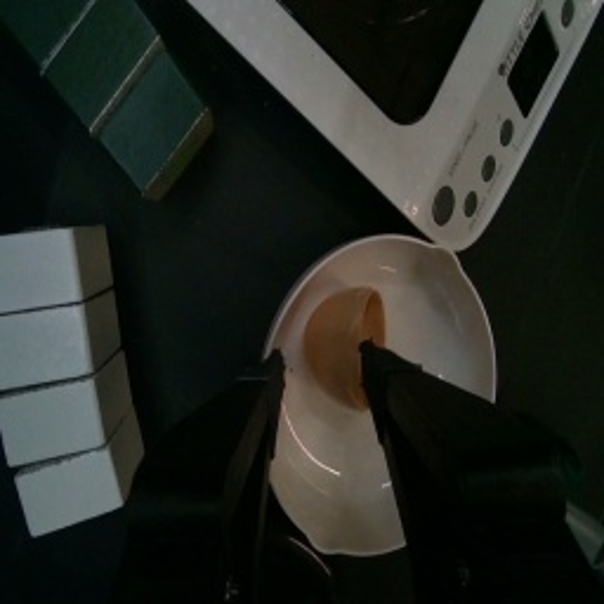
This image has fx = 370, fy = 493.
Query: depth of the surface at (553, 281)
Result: That's 7.5 in.
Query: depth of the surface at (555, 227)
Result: That's 7.3 in.
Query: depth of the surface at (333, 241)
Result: That's 6.6 in.
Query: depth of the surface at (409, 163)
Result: That's 5.3 in.
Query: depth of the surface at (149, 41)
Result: That's 4.6 in.
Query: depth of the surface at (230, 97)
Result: That's 6.0 in.
